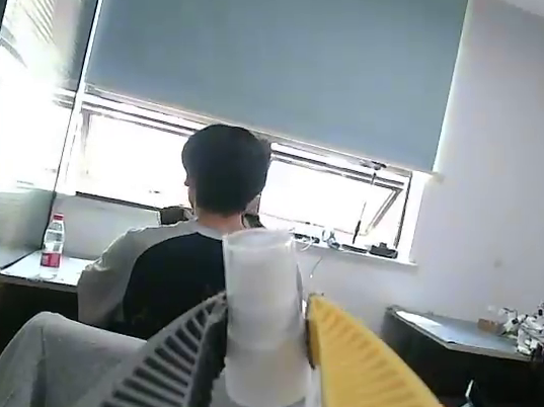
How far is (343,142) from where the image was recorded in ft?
7.399

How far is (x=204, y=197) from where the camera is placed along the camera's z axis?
3.416 feet

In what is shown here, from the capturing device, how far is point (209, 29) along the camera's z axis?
83.04 inches

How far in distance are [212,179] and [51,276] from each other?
0.885 meters

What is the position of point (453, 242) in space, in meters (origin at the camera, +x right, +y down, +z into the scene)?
(0.970, 0.209, 2.437)

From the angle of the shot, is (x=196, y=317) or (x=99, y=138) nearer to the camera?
(x=196, y=317)

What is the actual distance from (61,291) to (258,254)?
1.712m

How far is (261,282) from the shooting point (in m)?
0.117

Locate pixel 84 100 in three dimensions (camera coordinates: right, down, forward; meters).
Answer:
(-0.859, -0.471, 2.125)

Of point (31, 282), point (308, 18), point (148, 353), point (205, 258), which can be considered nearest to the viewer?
point (148, 353)

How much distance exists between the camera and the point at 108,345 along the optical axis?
543 mm

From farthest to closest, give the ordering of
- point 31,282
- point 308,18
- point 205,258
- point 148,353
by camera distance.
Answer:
1. point 308,18
2. point 31,282
3. point 205,258
4. point 148,353

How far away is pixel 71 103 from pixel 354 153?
1.311 metres

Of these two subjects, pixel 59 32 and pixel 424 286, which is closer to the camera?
pixel 59 32

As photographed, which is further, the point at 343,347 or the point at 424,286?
the point at 424,286

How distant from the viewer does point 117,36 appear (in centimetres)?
204.9

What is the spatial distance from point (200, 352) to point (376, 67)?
7.657 ft

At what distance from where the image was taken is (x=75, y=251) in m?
2.161

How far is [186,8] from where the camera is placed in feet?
6.858

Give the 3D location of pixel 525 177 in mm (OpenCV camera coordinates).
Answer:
(1382, -141, 2490)

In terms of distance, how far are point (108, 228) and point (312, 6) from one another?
56.31 inches

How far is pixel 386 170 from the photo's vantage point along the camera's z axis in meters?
2.450

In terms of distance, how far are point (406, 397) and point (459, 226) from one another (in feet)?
8.367
